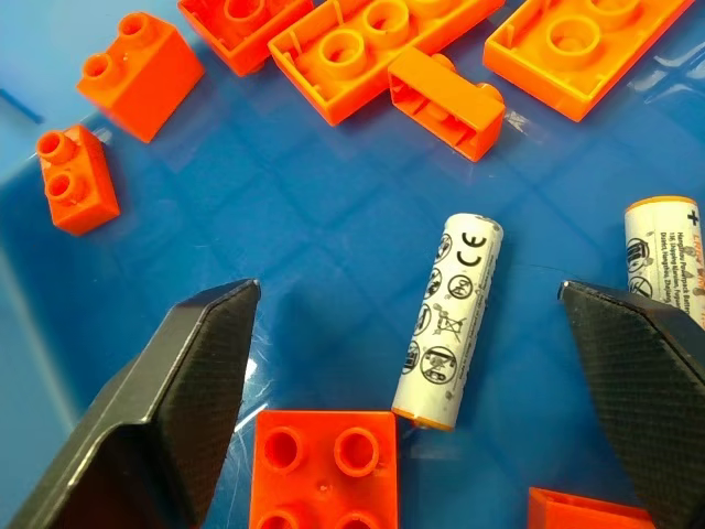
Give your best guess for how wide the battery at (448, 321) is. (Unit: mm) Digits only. 14
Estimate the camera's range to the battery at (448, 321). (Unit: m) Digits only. 0.097
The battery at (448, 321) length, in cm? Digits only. 5.0
